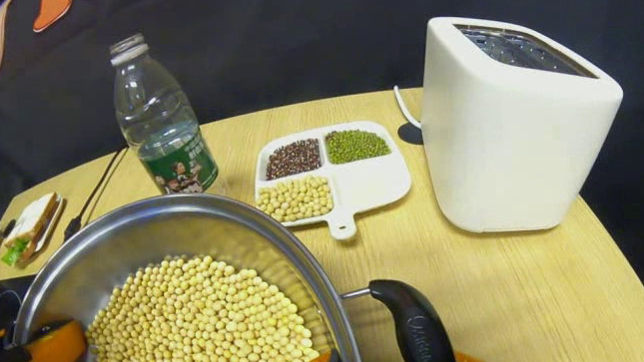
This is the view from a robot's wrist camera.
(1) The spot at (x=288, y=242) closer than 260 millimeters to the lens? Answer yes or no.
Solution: yes
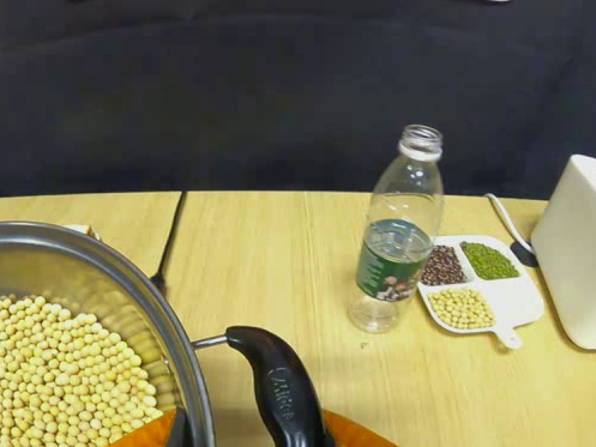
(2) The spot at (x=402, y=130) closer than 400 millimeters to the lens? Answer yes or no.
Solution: no
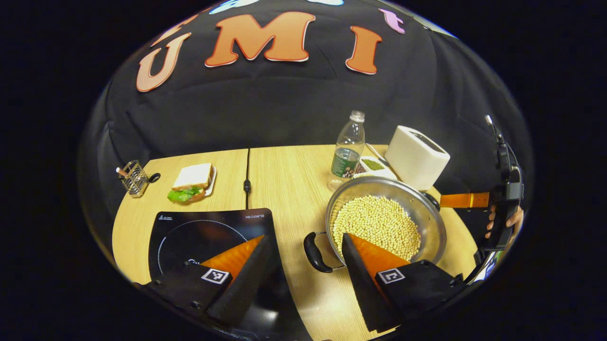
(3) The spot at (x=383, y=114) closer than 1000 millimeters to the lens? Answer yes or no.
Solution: yes
